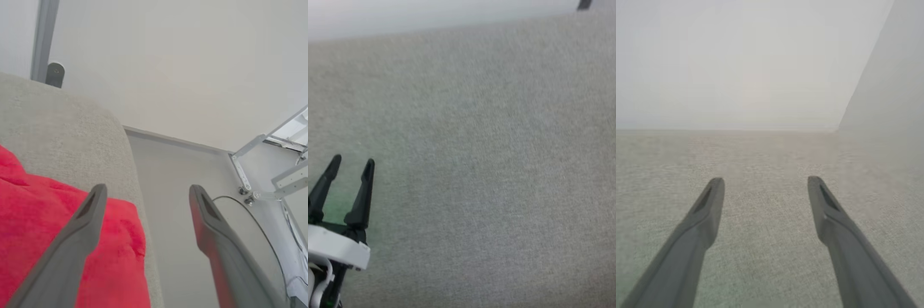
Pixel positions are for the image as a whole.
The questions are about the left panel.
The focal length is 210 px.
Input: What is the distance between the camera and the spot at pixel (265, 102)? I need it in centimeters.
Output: About 81.7 centimeters.
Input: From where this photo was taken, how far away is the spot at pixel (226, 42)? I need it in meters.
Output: About 0.621 meters.
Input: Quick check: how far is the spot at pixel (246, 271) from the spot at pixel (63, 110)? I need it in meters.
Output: About 0.354 meters.
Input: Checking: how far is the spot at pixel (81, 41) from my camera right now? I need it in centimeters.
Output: About 56.3 centimeters.
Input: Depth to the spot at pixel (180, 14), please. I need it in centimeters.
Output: About 56.6 centimeters.
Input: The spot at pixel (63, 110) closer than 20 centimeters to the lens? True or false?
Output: False.
